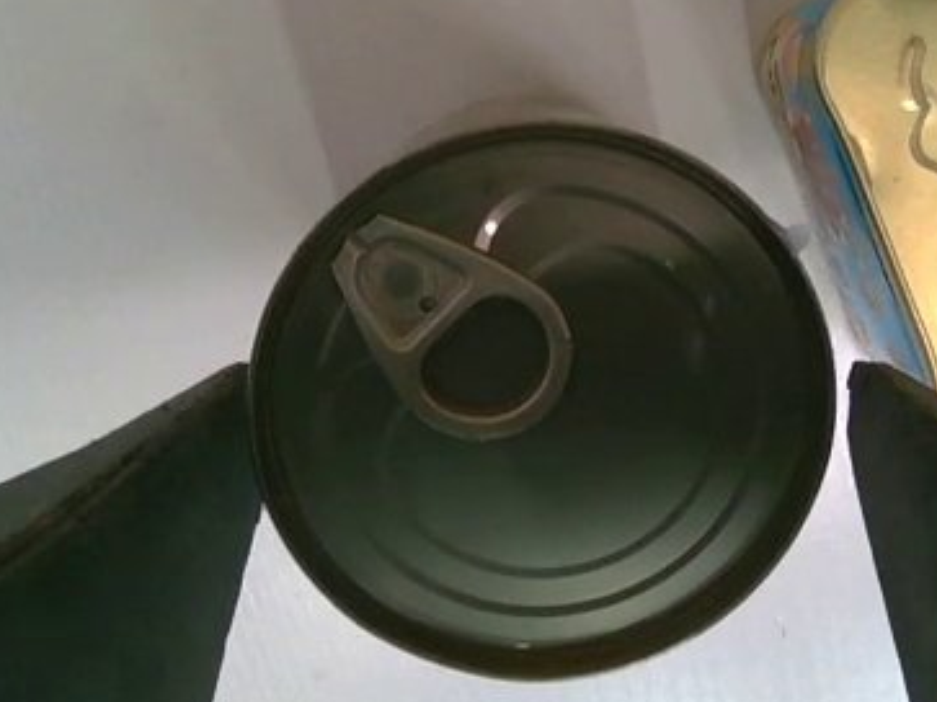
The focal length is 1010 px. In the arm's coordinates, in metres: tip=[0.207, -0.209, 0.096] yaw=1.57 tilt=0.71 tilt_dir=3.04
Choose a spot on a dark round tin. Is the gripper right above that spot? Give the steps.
Dark round tin: pixel (566, 538)
Spot straight below the gripper: (555, 392)
Offset right in the image ≈ 0.000 m
Offset up in the image ≈ -0.014 m
Image right, in the arm's axes = (cos(yaw), sin(yaw)) = (cos(1.57), sin(1.57)) = (0.001, 1.000)
Image up, in the arm's axes = (-sin(yaw), cos(yaw)) = (-1.000, 0.001)
Move = offset right · image right + offset up · image up = 0.000 · (0.001, 1.000) + (-0.014) · (-1.000, 0.001) = (0.014, 0.000) m
Goal = tip + move = (0.207, -0.209) + (0.014, 0.000) = (0.221, -0.209) m
Distance to move = √(0.014² + 0.000²) = 0.014 m
Lined up (within 0.02 m)? 0.014 < 0.02, so yes
